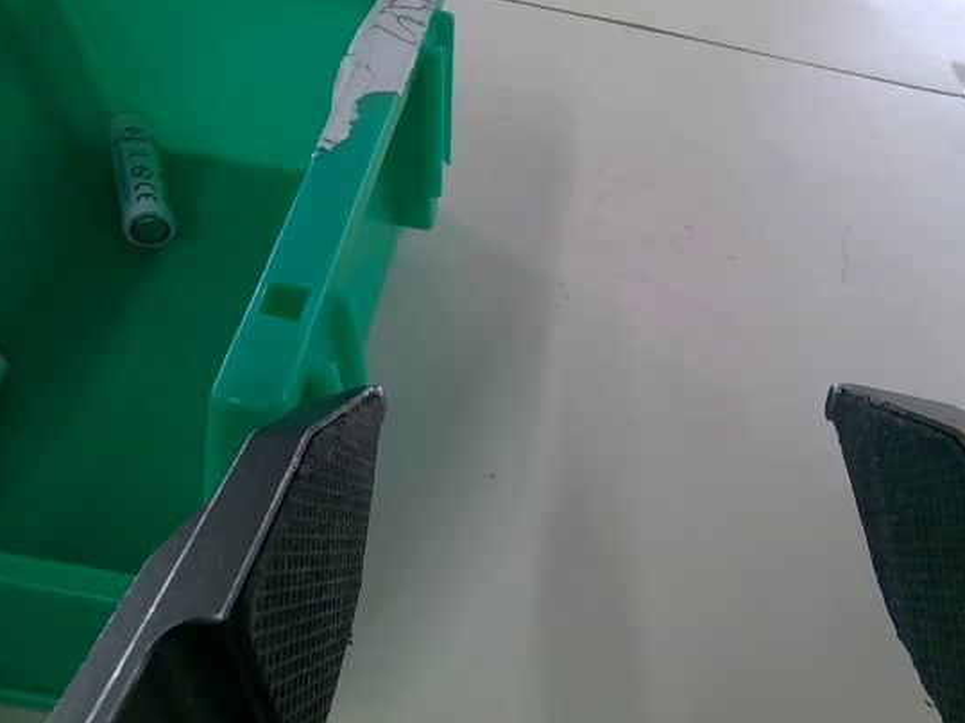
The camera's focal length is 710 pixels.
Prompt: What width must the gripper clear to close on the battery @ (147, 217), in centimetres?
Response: Looks like 1.2 centimetres.

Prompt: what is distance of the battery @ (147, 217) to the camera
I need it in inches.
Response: The depth is 7.7 inches.

